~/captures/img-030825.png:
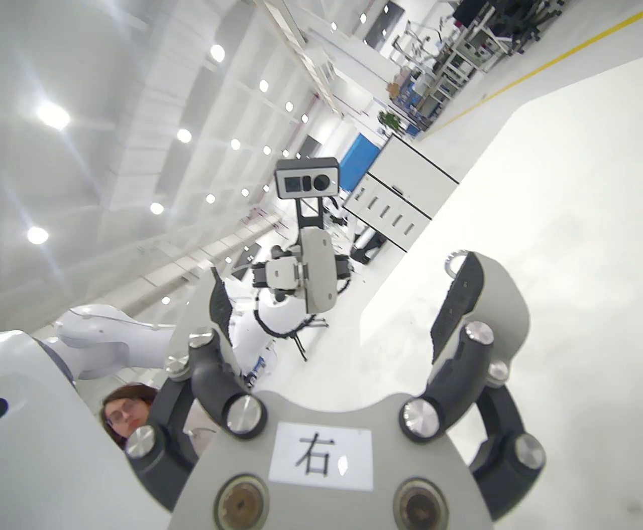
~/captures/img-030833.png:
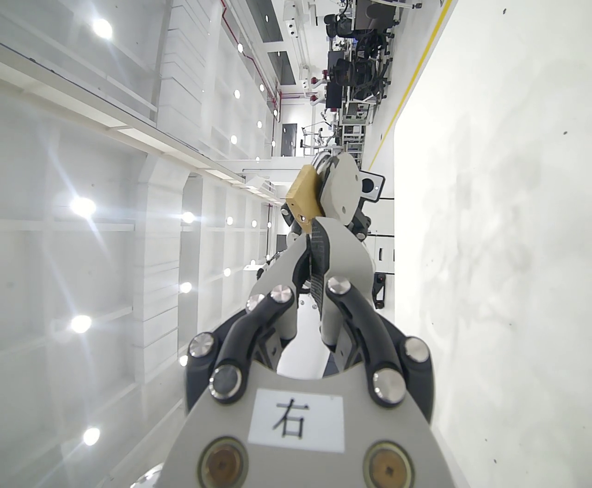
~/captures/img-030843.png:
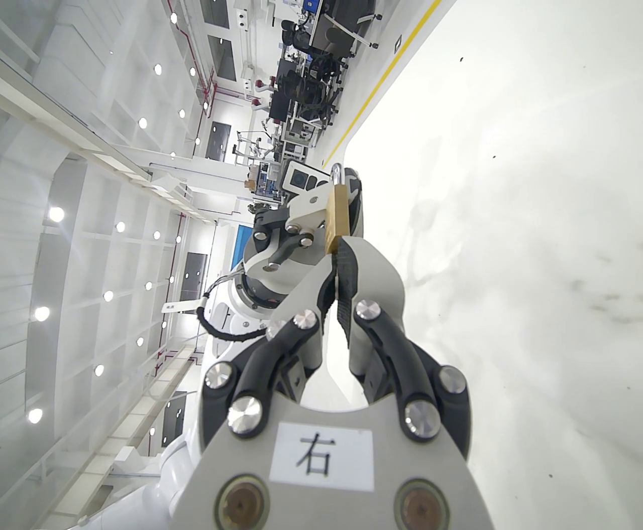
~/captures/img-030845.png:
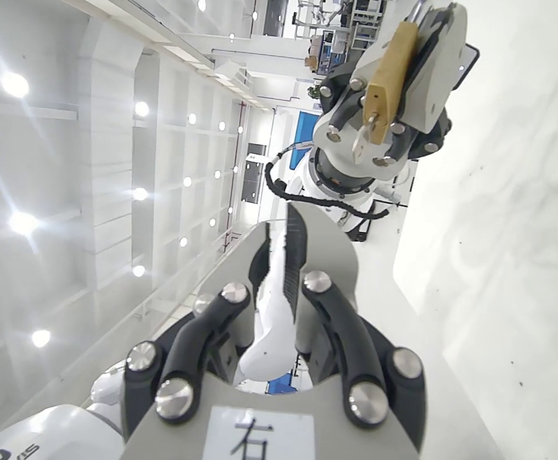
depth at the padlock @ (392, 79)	0.153 m
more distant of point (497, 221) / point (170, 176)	point (170, 176)
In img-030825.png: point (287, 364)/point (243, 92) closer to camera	point (287, 364)
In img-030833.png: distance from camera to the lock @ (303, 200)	0.183 m
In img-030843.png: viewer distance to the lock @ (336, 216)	0.130 m
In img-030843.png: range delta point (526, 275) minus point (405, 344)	0.096 m
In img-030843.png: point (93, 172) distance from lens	3.203 m
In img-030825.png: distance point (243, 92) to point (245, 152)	1.356 m
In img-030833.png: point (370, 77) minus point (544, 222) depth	4.585 m
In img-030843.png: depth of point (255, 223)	0.174 m
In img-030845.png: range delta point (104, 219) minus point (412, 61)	3.776 m
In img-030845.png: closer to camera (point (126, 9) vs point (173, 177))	point (126, 9)
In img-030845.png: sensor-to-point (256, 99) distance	6.472 m
